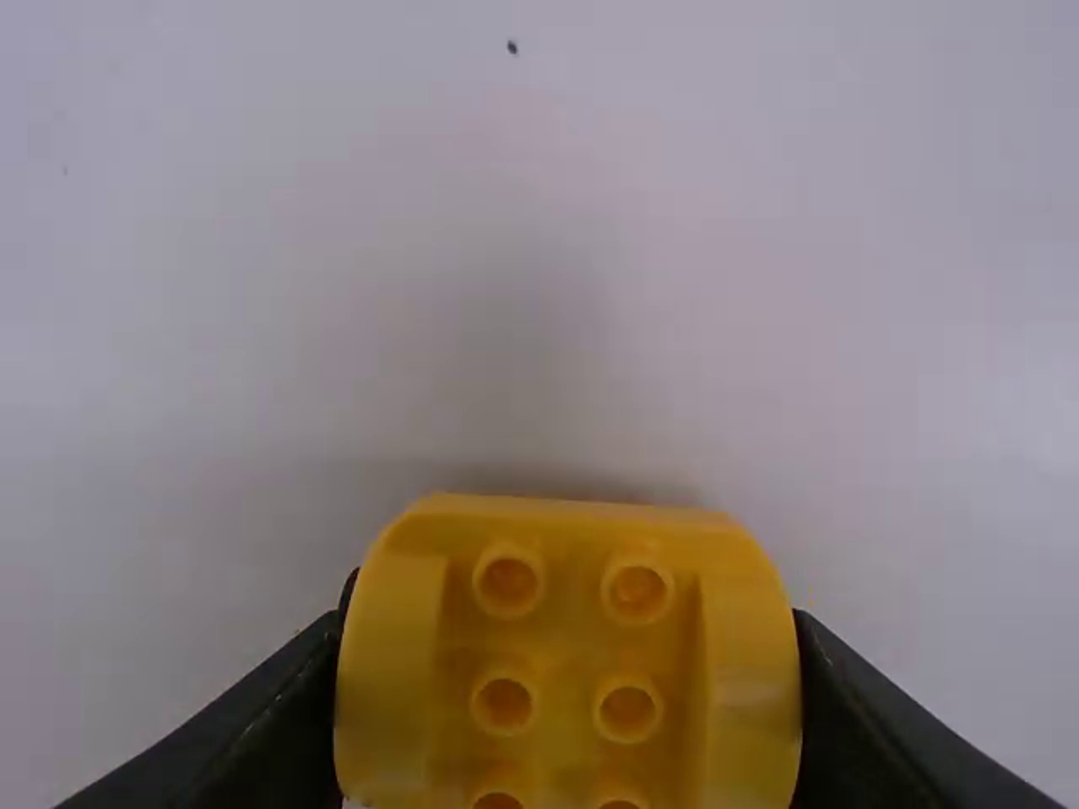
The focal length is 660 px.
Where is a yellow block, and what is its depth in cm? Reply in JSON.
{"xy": [548, 656], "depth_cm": 8.0}
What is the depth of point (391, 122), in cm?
9.7
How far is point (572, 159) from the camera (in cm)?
10.0
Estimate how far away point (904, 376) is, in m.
0.108
